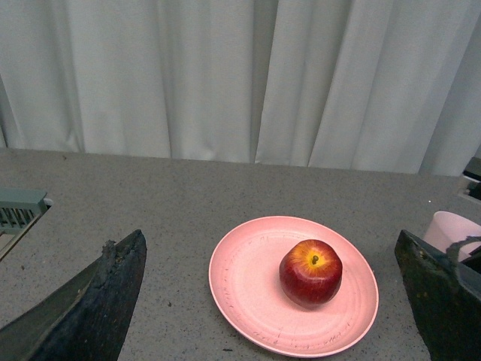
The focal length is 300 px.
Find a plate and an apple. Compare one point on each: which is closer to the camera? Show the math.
Plate: pixel (248, 293), depth ≈ 40.4 cm
Apple: pixel (311, 267), depth ≈ 36.2 cm
Compare the depths: 36.2 < 40.4
Closer: apple
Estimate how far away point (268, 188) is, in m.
0.626
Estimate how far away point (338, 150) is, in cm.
67.5
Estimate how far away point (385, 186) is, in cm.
66.5
